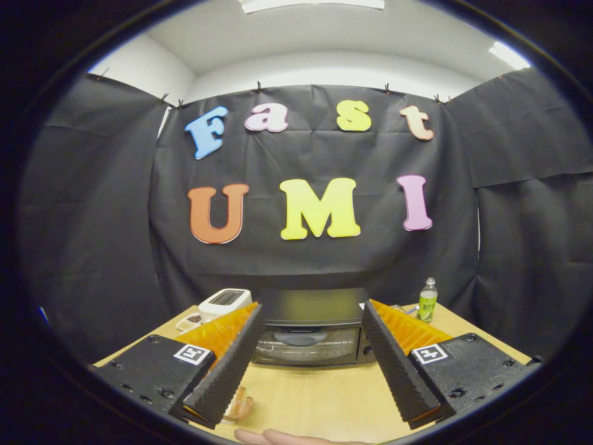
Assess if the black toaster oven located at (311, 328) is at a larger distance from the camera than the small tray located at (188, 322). no
